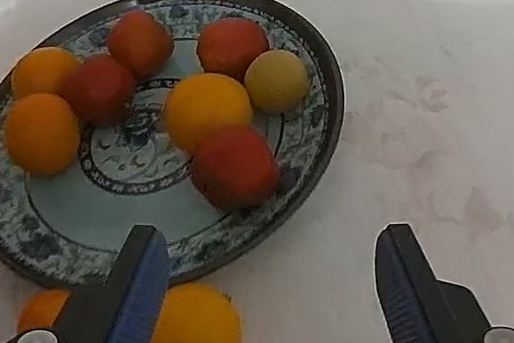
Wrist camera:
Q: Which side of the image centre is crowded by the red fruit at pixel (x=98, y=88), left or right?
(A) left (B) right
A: (A)
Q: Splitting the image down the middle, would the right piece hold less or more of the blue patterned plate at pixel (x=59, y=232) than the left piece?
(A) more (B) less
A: (B)
